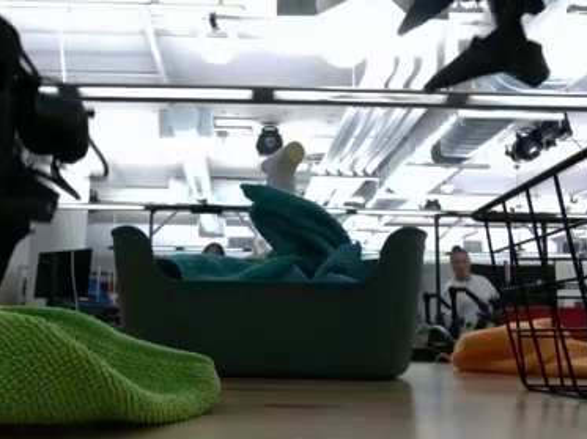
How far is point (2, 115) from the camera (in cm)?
52.6
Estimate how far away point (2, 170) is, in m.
0.533
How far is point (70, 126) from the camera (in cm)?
56.9
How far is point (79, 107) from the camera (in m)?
0.598
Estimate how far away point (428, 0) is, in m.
0.420
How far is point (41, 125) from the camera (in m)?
0.550
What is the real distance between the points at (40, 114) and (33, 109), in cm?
1.2
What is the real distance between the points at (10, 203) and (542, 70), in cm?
49.8
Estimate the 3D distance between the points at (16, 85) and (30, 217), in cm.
15.9
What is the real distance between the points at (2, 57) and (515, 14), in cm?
48.1
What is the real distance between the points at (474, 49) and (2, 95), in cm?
46.1
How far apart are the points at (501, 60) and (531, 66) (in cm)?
3.0
